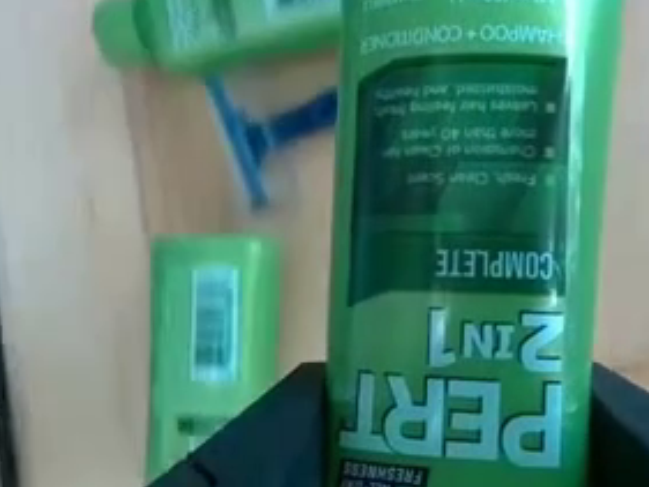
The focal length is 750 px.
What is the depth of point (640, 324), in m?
0.20
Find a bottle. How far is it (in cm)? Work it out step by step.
Position in the image: (479, 5)
Opposite edges: (331, 307), (592, 319)
Size in the image = √((592 - 331)² + (319 - 307)²) = 261 px
Actual size ≈ 3.1 cm
Depth = focal length × actual size / size in the image = 750 × 3.1 / 261 = 8.9 cm
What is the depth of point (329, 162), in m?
0.22
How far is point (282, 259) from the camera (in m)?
0.23
